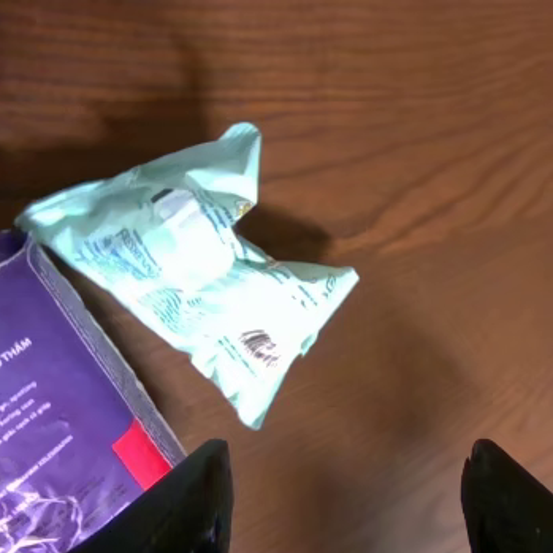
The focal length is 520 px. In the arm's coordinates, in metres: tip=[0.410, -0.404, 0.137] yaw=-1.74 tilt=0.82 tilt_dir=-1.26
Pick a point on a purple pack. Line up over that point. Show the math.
Purple pack: at (3, 438)
Where the gripper would land: (126, 362)
Offset right in the image ≈ -0.039 m
Offset up in the image ≈ -0.010 m
Image right, in the arm's axes = (cos(yaw), sin(yaw)) = (cos(-1.74), sin(-1.74)) = (-0.168, -0.986)
Image up, in the arm's axes = (-sin(yaw), cos(yaw)) = (0.986, -0.168)
Move = offset right * image right + offset up * image up = -0.039 * (-0.168, -0.986) + (-0.010) * (0.986, -0.168) = (-0.003, 0.040) m
Goal = tip + move = (0.410, -0.404) + (-0.003, 0.040) = (0.407, -0.364) m
Length of the move = sqrt((-0.003)^2 + 0.040^2) = 0.040 m
Lined up before moving (within 0.02 m)? 0.040 >= 0.02, so no
